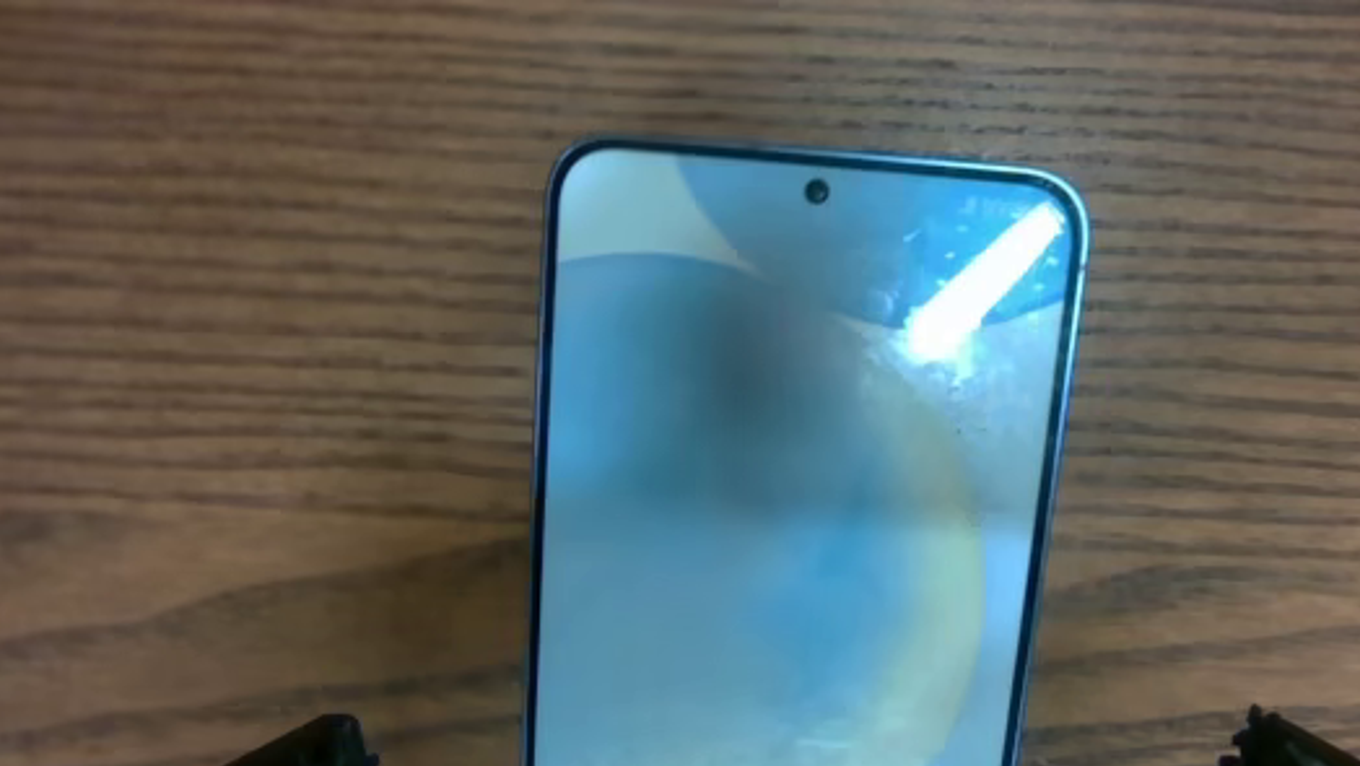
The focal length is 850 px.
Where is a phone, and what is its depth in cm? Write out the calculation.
Pixel: (811, 299)
Opposite edges: (532, 533), (1043, 560)
Size in pixels = sqrt((1043 - 532)**2 + (560 - 533)**2) = 512 px
Real size ~ 7.5 cm
Distance = focal length * real size / size in pixels = 850 * 7.5 / 512 = 12.5 cm
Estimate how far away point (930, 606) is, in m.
0.123
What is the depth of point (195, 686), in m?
0.137
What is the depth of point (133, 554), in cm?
13.3
